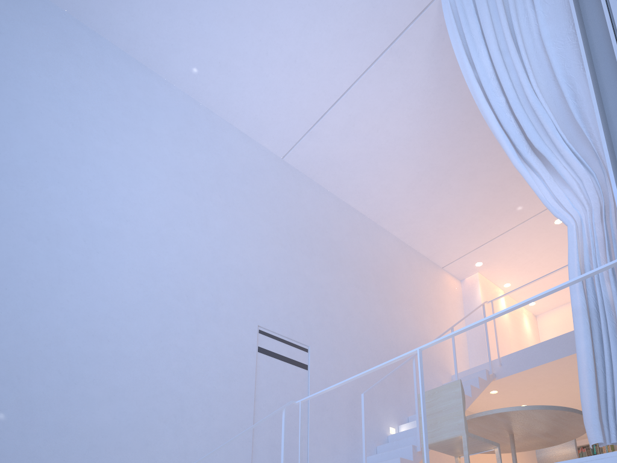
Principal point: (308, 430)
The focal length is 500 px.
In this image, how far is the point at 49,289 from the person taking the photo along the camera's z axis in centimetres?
204

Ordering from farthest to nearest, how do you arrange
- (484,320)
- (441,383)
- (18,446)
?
1. (441,383)
2. (18,446)
3. (484,320)

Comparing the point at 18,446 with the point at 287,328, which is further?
the point at 287,328

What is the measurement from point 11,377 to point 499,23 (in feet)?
7.82

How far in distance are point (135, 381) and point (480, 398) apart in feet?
9.10

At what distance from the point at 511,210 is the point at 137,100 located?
2.59 meters

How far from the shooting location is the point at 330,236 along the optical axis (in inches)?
132

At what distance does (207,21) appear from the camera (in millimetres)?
2448

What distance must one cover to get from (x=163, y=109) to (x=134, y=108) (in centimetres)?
18

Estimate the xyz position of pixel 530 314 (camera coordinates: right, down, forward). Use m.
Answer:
(2.19, -1.15, 4.89)

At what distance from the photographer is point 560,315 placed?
4.78 m

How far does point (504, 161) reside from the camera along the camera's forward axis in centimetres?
321

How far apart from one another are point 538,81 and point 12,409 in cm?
228

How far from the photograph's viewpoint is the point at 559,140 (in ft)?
5.37

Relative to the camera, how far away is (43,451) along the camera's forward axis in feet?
6.17

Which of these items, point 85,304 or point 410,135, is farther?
point 410,135

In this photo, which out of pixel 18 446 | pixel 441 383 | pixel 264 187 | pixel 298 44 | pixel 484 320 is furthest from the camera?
pixel 441 383

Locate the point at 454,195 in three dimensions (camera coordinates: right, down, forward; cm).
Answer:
(102, -166, 349)

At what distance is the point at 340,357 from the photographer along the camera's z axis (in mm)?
3127

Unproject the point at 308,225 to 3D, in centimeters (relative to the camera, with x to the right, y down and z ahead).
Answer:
(0, -133, 322)

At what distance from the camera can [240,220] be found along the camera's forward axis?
9.31 feet

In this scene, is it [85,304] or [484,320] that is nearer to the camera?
[484,320]

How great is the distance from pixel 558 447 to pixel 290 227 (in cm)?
202
